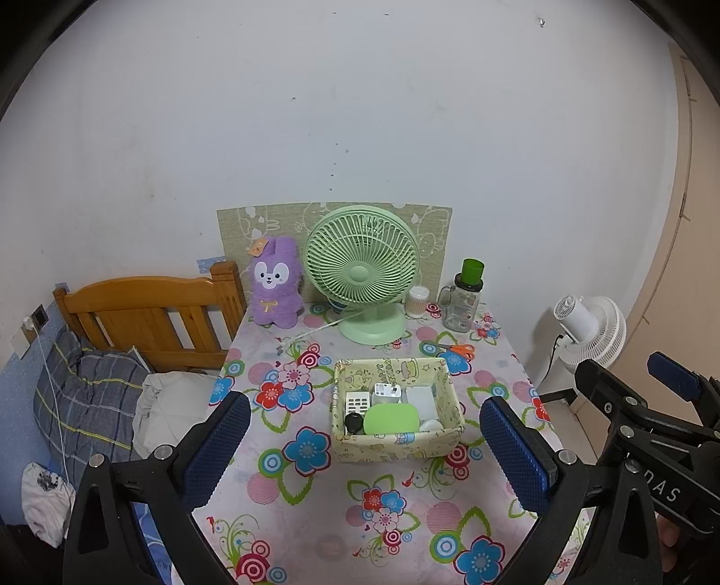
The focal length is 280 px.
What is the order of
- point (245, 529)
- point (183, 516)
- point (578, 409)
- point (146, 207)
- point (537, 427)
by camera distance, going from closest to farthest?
point (183, 516)
point (245, 529)
point (537, 427)
point (146, 207)
point (578, 409)

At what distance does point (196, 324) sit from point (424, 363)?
695 mm

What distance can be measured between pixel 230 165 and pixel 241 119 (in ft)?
0.390

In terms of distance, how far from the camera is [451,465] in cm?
40.8

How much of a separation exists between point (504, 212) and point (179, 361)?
1164 millimetres

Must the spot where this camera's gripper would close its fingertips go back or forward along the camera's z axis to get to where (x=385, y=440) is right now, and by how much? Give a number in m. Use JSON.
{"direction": "forward", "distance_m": 0.227}

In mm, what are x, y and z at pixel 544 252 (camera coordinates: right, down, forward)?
(572, -198, 725)

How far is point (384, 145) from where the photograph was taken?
54.1cm

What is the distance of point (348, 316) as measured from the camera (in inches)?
27.24

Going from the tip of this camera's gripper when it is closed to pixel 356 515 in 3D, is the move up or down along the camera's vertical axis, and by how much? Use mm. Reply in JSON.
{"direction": "down", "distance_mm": 271}

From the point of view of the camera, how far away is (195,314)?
73.7 centimetres

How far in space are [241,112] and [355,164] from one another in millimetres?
302

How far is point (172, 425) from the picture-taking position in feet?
1.591

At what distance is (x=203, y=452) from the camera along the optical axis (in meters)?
0.070

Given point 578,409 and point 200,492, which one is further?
point 578,409

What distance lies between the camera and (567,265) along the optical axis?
75.8cm

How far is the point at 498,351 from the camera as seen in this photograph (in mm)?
637

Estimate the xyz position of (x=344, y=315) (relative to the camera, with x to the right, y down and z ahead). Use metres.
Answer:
(-0.050, 0.002, 0.712)

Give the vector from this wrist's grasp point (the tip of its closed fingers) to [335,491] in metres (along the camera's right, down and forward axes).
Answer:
(-0.044, 0.245, 0.244)

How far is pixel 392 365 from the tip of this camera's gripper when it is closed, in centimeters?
36.1

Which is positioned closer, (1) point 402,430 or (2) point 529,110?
(1) point 402,430

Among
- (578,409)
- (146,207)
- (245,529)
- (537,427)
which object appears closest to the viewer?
(245,529)

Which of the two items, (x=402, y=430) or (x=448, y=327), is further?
(x=448, y=327)

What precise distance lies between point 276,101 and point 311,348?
1.905ft

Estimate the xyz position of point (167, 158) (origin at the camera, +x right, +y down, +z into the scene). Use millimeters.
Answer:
(-494, -393, 481)

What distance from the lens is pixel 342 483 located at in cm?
38.5

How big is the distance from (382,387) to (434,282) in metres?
0.409
